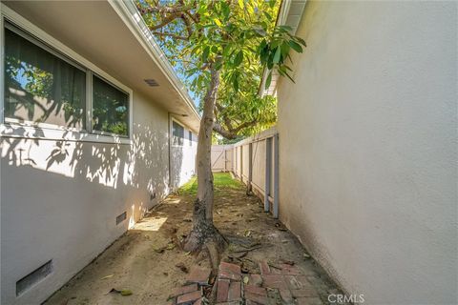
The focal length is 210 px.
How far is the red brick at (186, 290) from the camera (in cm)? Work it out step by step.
Edge pixels: (171, 293), (197, 286)
Real span ≈ 29.3 cm
Span in the image = √((197 - 171)² + (293 - 286)²) = 27 px
Depth = focal length × real span / span in the image = 210 × 29.3 / 27 = 227.9 cm
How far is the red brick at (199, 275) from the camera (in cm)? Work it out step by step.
Edge pixels: (187, 275), (209, 275)
Real span ≈ 26.4 cm
Span in the image = 209 - 187 = 22 px
Depth = focal length × real span / span in the image = 210 × 26.4 / 22 = 252.0 cm
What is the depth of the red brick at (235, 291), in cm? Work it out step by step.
Edge pixels: (234, 281), (234, 300)
Real span ≈ 19.2 cm
Span in the image = 300 - 281 = 19 px
Depth = focal length × real span / span in the image = 210 × 19.2 / 19 = 212.2 cm
